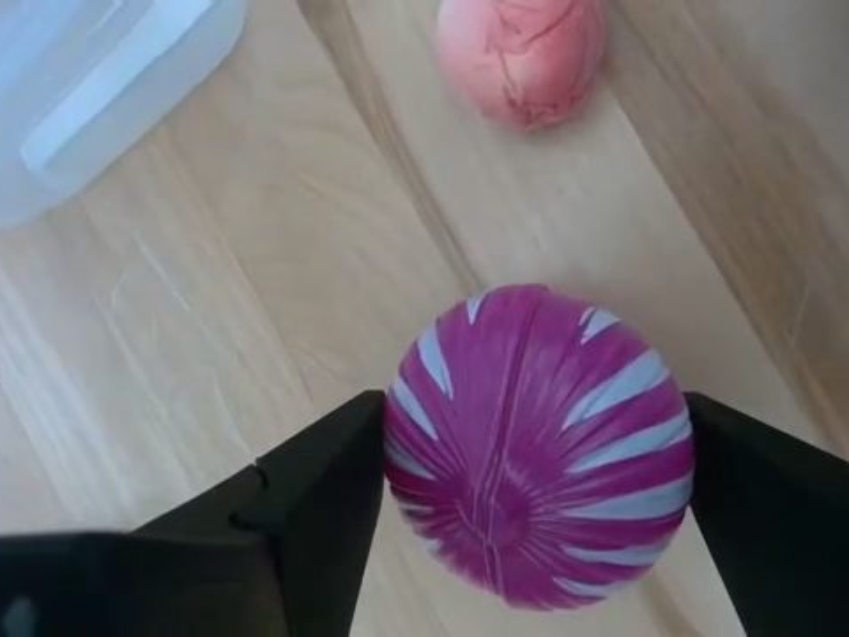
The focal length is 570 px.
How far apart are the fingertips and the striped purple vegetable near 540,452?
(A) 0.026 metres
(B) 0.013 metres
A
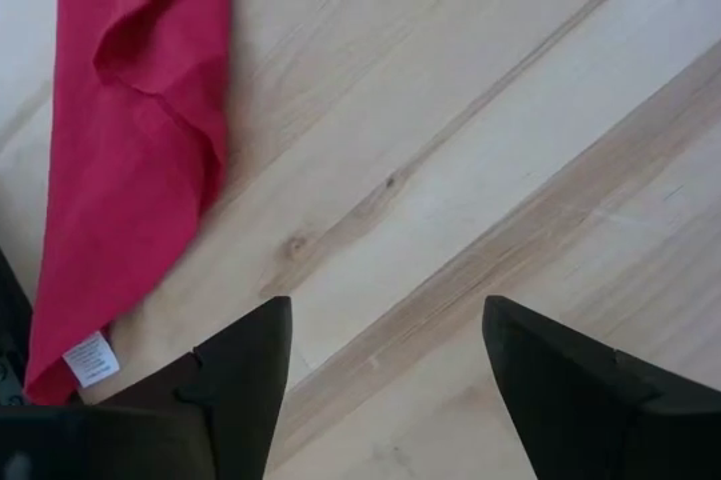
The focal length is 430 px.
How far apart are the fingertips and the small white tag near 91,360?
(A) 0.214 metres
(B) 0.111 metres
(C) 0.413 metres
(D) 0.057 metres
A
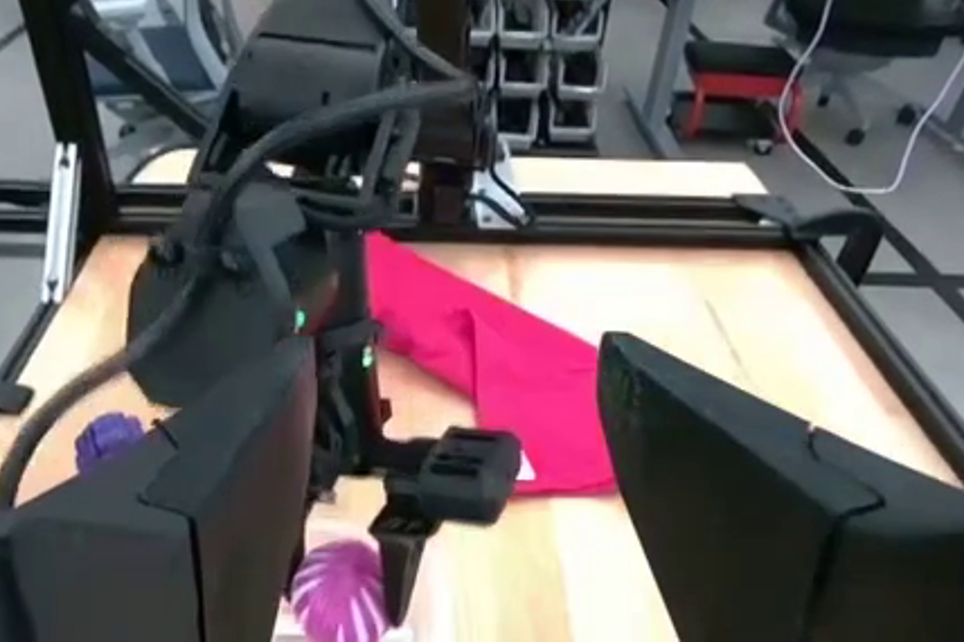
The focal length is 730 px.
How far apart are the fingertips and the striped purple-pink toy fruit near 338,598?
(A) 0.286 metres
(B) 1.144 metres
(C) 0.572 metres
A
